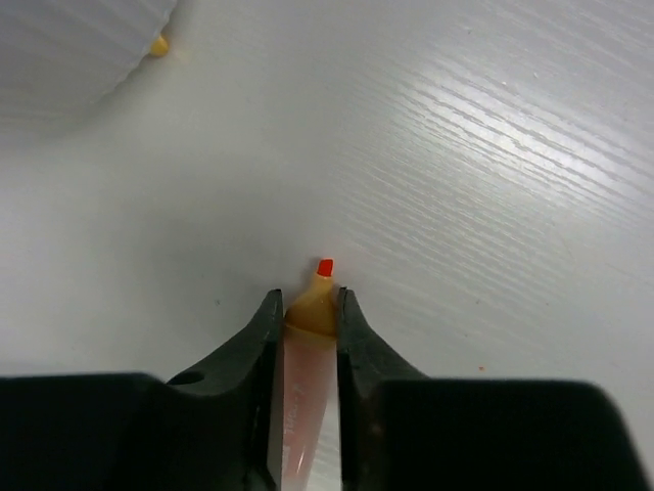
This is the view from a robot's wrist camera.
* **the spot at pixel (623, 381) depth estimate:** 6.2 inches
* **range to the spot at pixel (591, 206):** 5.7 inches
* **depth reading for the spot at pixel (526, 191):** 5.7 inches
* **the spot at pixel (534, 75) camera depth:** 5.4 inches
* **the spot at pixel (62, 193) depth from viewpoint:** 5.9 inches
